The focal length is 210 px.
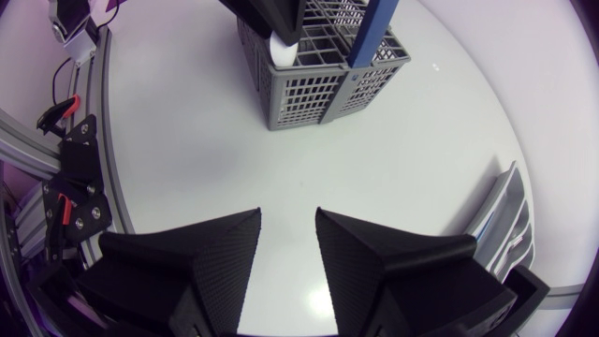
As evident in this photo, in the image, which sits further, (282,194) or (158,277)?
(282,194)

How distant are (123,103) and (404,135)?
44.2 centimetres

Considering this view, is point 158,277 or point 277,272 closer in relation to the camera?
point 158,277

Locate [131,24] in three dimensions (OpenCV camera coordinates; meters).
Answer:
(-0.357, -0.298, 0.303)

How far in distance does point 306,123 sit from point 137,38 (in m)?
0.381

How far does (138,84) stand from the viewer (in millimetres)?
262

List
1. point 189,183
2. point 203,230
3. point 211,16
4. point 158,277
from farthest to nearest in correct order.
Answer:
point 211,16 > point 189,183 > point 203,230 > point 158,277

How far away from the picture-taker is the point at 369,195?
256 mm

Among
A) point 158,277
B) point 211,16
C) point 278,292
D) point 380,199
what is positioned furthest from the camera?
point 211,16

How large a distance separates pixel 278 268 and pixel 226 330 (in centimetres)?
17.1

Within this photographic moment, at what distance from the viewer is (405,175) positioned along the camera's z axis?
0.271 meters

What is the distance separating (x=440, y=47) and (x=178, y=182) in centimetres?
63.4

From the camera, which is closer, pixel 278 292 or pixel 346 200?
pixel 278 292

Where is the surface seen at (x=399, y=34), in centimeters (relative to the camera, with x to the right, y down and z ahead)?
(24.2, -27.7, 37.3)

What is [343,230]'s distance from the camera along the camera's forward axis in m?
0.068

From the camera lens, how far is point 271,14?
0.103 metres

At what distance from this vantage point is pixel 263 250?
8.73 inches

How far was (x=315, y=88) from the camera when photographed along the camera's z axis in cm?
18.8

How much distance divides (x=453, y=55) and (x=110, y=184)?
759 millimetres

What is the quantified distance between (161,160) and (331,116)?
22.2 cm

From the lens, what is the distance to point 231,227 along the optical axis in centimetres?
6.9

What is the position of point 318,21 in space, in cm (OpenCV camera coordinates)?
(2.7, -13.2, 17.5)

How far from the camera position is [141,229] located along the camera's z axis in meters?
0.206
